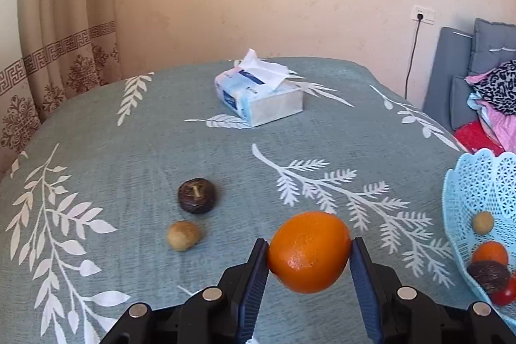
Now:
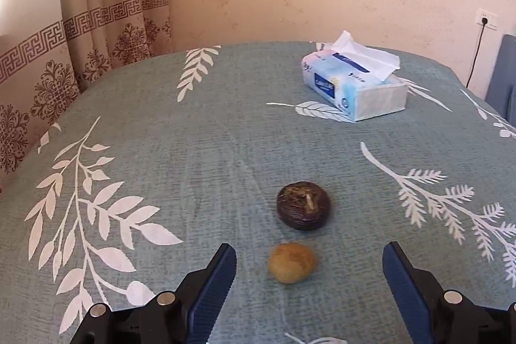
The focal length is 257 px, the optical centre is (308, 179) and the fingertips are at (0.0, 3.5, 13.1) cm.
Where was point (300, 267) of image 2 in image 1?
[185, 236]
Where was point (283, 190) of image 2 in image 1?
[181, 185]
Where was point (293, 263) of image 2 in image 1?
[179, 233]
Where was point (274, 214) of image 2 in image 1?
[178, 204]
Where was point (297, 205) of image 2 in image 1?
[188, 195]
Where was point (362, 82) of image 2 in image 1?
[255, 93]
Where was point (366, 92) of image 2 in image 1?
[259, 101]
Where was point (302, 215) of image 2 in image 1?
[192, 201]
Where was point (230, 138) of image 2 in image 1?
[152, 152]
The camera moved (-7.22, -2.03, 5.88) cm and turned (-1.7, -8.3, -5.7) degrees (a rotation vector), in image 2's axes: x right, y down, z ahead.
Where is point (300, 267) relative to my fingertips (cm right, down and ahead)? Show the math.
Same point in image 1: (185, 236)
Lens distortion: too large to triangulate
Estimated depth: about 14.6 cm
Right of the camera: about -0.5 cm
Down from the camera: about 5.2 cm
Offset = (right, down, depth) - fingertips = (-0.5, 5.2, 14.6) - (0.0, 3.5, 13.1) = (-0.5, 1.7, 1.5) cm
Between the fingers? no
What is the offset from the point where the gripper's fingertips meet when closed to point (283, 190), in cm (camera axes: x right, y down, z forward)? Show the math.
Same point in image 1: (181, 185)
Lens distortion: too large to triangulate
Estimated depth: about 19.1 cm
Right of the camera = (x - centre x) * depth / focal length = (283 - 308) * 19.1 / 257 = -1.9 cm
Down from the camera = (y - centre y) * depth / focal length = (190 - 179) * 19.1 / 257 = 0.8 cm
Offset = (right, down, depth) - fingertips = (-1.9, 0.8, 19.1) - (0.0, 3.5, 13.1) = (-1.9, -2.7, 6.0) cm
Between the fingers? no
